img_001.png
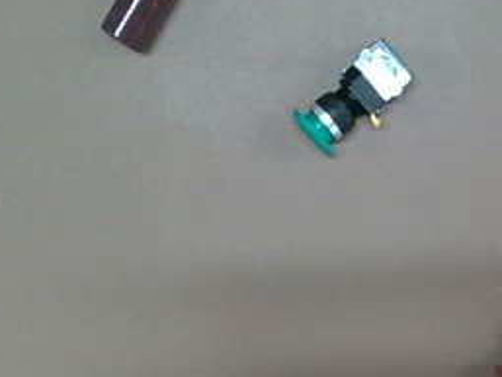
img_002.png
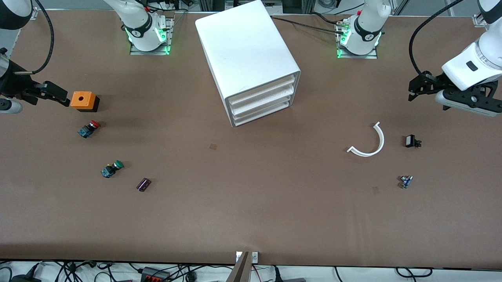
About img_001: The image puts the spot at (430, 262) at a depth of 20.5 inches.
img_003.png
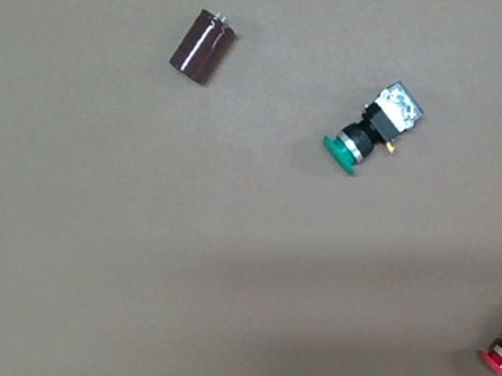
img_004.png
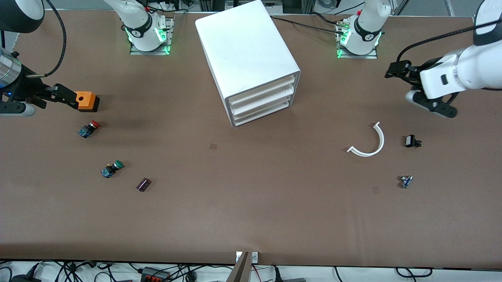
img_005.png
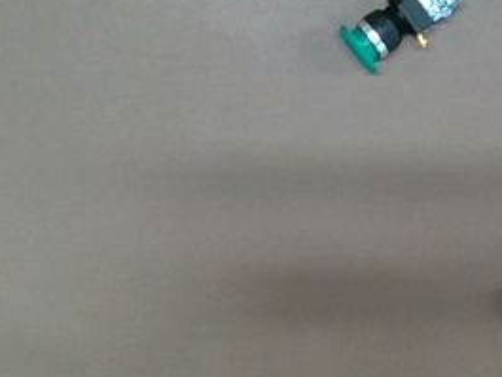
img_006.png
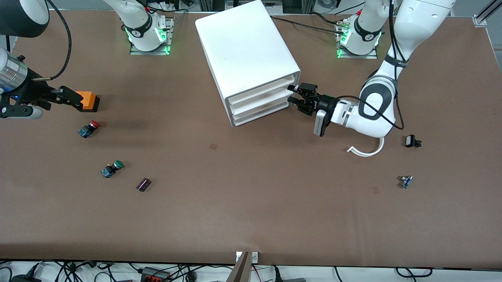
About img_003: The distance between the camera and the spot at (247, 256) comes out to 21.0 inches.
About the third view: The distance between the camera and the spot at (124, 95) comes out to 21.2 inches.
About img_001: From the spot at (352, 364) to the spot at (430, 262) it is 3.7 inches.
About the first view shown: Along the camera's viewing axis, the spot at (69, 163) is 21.7 inches out.
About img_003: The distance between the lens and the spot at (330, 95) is 20.3 inches.
